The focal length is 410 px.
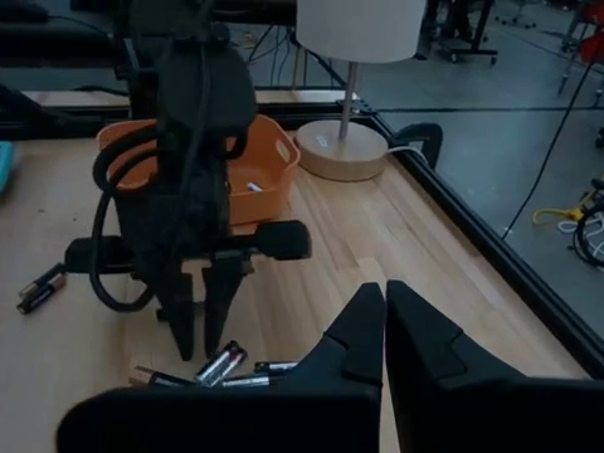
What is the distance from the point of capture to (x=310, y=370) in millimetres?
62

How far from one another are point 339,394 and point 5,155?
0.601 m

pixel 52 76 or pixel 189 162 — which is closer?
pixel 189 162

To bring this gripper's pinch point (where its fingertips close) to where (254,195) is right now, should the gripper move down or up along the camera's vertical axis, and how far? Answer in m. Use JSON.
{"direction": "up", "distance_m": 0.053}

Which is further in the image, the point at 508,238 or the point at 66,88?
the point at 508,238

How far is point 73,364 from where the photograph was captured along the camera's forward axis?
331mm

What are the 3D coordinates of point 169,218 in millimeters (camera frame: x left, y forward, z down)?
(86, 273, -5)

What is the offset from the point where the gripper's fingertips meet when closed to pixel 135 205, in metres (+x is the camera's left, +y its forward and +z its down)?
(0.126, 0.165, -0.032)

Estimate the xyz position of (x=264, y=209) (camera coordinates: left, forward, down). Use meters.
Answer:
(0.041, 0.472, -0.019)

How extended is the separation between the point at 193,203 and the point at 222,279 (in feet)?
0.229

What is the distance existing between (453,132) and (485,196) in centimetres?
81.6

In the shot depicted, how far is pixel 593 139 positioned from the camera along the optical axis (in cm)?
294.7

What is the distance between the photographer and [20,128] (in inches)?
23.33

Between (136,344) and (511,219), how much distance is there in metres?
2.075

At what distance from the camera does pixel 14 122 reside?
59.8cm

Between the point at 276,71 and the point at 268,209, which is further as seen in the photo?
the point at 276,71

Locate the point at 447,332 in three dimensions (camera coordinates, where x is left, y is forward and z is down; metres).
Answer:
(-0.027, 0.072, 0.019)

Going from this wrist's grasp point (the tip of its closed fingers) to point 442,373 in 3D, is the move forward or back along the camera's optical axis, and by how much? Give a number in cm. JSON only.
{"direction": "back", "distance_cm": 4.9}

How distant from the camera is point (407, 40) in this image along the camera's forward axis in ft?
1.561

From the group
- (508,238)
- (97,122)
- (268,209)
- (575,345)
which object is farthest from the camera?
(508,238)

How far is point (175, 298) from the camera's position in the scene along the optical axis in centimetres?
31.9

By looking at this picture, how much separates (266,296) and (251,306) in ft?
0.062

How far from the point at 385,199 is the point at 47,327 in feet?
1.313

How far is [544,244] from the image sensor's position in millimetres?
1866

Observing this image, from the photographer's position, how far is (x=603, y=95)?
11.379 ft

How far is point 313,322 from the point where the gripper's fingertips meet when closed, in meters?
0.279

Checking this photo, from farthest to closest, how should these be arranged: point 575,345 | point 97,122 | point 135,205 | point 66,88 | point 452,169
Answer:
point 452,169 > point 66,88 > point 97,122 > point 575,345 > point 135,205
